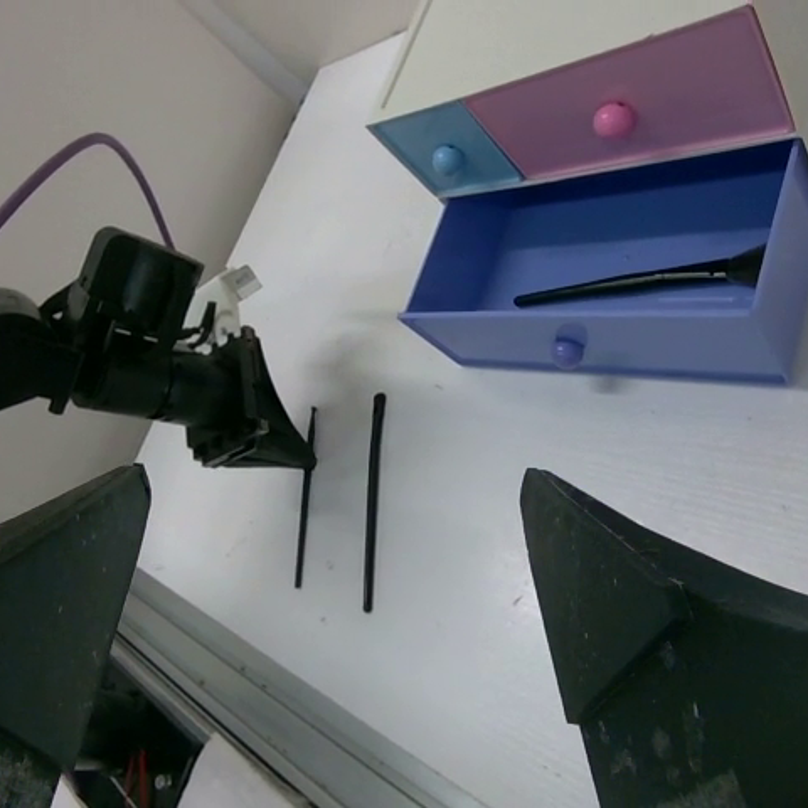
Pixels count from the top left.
**Question:** How far laterally do the gripper fingers have to travel to be aligned with the pink drawer near <696, 88>, in metres? Reply in plain English.
**Answer:** The arm's lateral step to align the jaws with the pink drawer near <696, 88> is 0.16 meters right.

**Question:** Give me the depth of the blue drawer near <504, 244>. Answer in metres. Reply in plain English.
**Answer:** Looking through the camera, the blue drawer near <504, 244> is about 0.51 meters away.

**Question:** How far would the fingers have to move in a straight line to touch the round knob near <616, 118>, in metres? Reply in plain English.
**Answer:** The gap from the gripper tips to the round knob near <616, 118> is around 0.28 meters.

**Question:** Would a 0.09 meters advance of the TCP along its approach vector fall short of the pink drawer near <696, 88>? Answer yes or no.
**Answer:** yes

